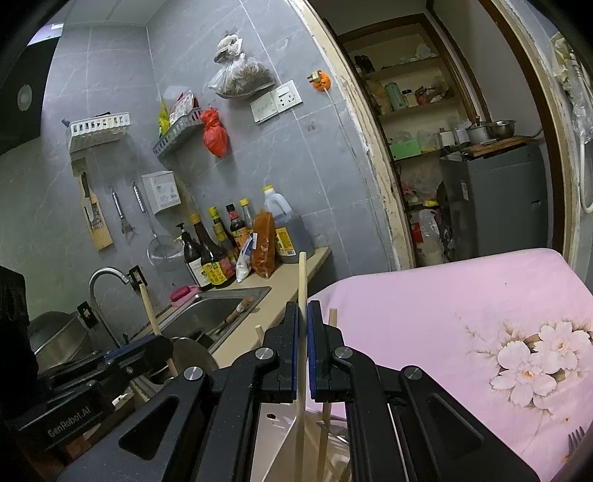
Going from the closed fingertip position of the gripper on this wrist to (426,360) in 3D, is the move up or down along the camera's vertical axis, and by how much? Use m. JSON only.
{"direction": "down", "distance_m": 0.104}

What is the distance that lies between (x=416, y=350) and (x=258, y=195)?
2.246 feet

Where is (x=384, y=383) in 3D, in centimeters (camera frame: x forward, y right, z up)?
(6.3, 2.9, -4.5)

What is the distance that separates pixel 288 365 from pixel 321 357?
0.040 feet

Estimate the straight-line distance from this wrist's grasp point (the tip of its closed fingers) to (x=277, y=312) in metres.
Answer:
0.366

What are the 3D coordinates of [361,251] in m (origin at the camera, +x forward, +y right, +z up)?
(0.711, 0.203, -0.005)

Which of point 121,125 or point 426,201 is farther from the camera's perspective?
point 426,201

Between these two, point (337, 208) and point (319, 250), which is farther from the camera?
point (319, 250)

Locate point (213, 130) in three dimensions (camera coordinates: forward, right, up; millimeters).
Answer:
(651, -283, 401)

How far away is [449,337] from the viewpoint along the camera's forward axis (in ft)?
0.798

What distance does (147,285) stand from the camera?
69.0 cm

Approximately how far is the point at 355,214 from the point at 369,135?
24.2cm

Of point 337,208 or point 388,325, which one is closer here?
point 388,325

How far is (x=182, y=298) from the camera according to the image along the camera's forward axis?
752 mm

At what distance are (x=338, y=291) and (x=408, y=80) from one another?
1938 millimetres

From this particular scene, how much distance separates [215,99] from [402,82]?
159.3cm

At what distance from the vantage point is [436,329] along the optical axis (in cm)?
26.6

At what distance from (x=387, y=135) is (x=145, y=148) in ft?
5.666

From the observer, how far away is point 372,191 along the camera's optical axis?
0.621 meters

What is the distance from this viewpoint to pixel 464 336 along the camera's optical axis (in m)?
0.232

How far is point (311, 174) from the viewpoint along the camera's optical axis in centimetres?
67.0

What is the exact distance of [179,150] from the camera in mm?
839

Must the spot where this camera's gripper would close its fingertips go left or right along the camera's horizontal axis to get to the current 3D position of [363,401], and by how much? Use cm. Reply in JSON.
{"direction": "right", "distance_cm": 1.8}

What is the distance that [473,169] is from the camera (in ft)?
2.316

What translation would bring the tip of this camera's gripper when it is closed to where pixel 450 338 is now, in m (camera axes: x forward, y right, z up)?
(0.112, 0.205, -0.084)

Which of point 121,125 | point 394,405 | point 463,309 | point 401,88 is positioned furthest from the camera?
point 401,88

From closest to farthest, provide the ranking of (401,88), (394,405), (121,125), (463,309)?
(394,405) → (463,309) → (121,125) → (401,88)
